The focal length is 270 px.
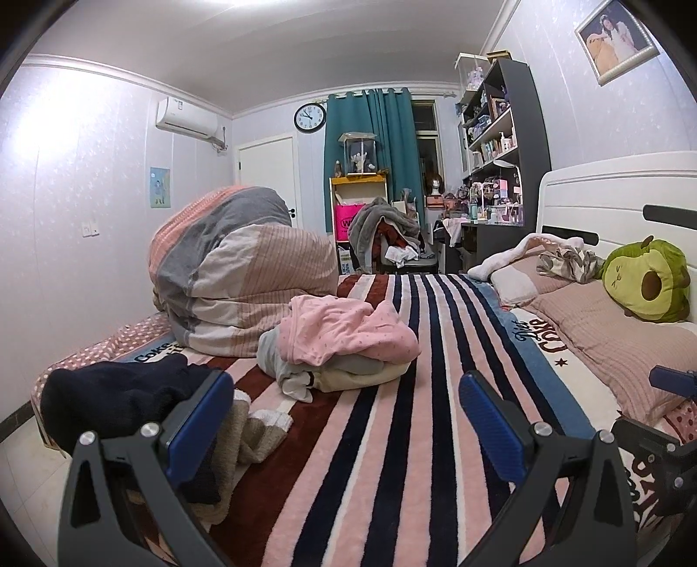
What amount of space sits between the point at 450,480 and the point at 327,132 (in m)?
3.345

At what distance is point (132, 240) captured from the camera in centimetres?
174.5

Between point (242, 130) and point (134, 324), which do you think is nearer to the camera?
point (134, 324)

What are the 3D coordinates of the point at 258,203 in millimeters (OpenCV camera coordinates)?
(-293, -298, 815)

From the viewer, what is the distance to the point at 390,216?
2.039 meters

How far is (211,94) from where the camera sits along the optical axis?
7.382 feet

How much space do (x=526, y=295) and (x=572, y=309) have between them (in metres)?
0.241

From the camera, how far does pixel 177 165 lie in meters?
2.173

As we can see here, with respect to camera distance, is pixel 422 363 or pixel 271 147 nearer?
pixel 422 363

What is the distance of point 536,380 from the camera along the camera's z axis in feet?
1.447

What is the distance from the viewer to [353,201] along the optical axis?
2.928m

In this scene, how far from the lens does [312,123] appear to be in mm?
2844

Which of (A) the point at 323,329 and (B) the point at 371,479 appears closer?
(B) the point at 371,479

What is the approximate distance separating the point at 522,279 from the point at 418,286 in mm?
482

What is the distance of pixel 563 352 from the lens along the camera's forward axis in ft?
1.657

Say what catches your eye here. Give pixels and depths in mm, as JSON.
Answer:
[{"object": "striped blanket", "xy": [392, 436], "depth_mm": 368}, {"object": "beige knit", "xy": [248, 432], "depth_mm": 331}]

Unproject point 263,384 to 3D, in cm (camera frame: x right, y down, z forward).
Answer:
(-17.2, 18.8, 51.5)

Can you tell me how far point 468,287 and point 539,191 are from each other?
0.887 m
